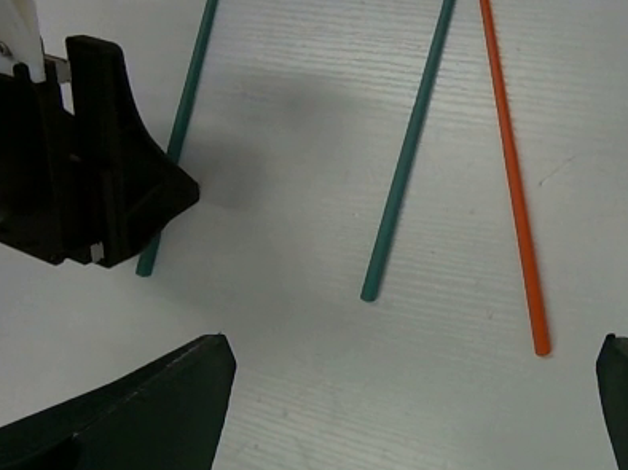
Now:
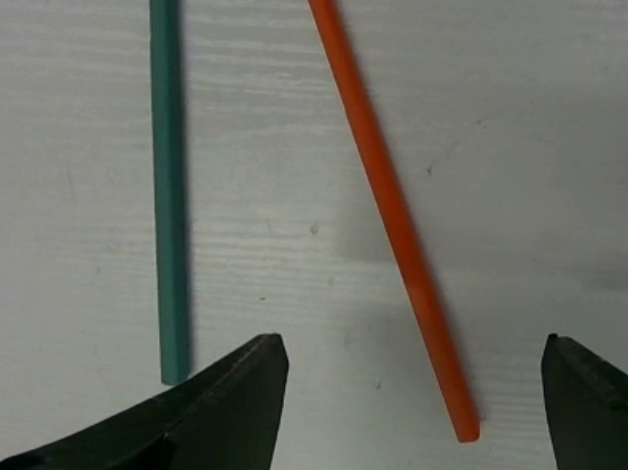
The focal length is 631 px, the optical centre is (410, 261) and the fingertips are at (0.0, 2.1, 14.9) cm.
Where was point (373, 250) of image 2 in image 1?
[504, 227]
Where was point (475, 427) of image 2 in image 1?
[550, 347]
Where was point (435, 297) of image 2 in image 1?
[534, 259]
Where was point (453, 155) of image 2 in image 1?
[555, 176]
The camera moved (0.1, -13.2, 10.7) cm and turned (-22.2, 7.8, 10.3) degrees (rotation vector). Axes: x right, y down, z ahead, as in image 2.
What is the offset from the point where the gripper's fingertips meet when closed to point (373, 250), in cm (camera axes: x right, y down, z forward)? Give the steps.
In image 1: (504, 227)
Lens distortion: small
Without the rotation = (504, 227) rotated by (22.2, -7.8, -10.3) degrees = (390, -45)
Parallax in y = -45 − 250 = -295 px
Pixels from centre = -45 − 261 = -306 px
Depth = (focal length × move down − pixels from centre × move ahead) / parallax = (631 × (-13.2) − (-306) × 10.7) / (-295) = (-8329.2 − (-3274.2)) / (-295) = -5055 / (-295) = 17.1 cm
Right of the camera = (x − centre x) × depth / focal length = (373 − 410) × 17.1 / 631 = -1.0 cm
Down from the camera = (y − centre y) × depth / focal length = (250 − 261) × 17.1 / 631 = -0.3 cm
From the fingertips = (right, down, depth) − fingertips = (-1.0, -0.3, 17.1) − (0.0, 2.1, 14.9) = (-1.0, -2.4, 2.2) cm
Between the fingers? no
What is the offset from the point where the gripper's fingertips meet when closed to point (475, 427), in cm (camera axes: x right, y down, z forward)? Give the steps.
In image 1: (550, 347)
Lens distortion: small
Without the rotation = (550, 347) rotated by (22.2, -7.8, -10.3) degrees = (455, 81)
Parallax in y = 81 − 427 = -346 px
Pixels from centre = 81 − 261 = -180 px
Depth = (focal length × move down − pixels from centre × move ahead) / parallax = (631 × (-13.2) − (-180) × 10.7) / (-346) = (-8329.2 − (-1926)) / (-346) = -6403.2 / (-346) = 18.5 cm
Right of the camera = (x − centre x) × depth / focal length = (475 − 410) × 18.5 / 631 = 1.9 cm
Down from the camera = (y − centre y) × depth / focal length = (427 − 261) × 18.5 / 631 = 4.9 cm
From the fingertips = (right, down, depth) − fingertips = (1.9, 4.9, 18.5) − (0.0, 2.1, 14.9) = (1.9, 2.8, 3.6) cm
Between the fingers? no
